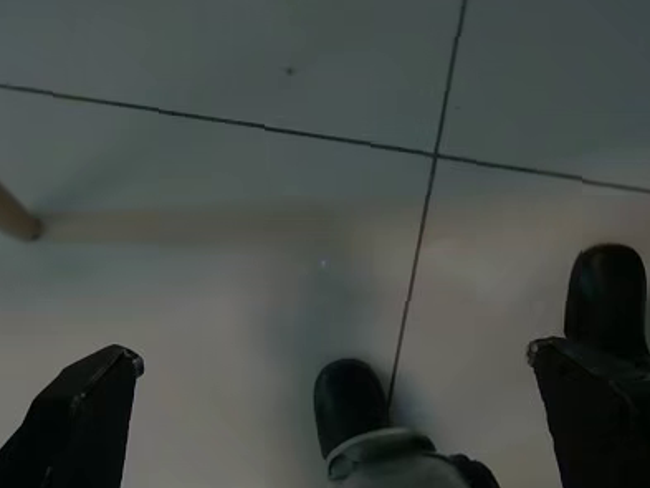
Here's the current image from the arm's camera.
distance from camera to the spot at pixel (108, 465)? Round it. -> 0.09 metres
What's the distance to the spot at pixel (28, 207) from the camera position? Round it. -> 0.64 metres
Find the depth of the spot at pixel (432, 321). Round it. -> 0.65 metres
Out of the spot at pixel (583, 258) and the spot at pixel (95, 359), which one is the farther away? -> the spot at pixel (583, 258)
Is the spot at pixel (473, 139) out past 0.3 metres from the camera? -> yes
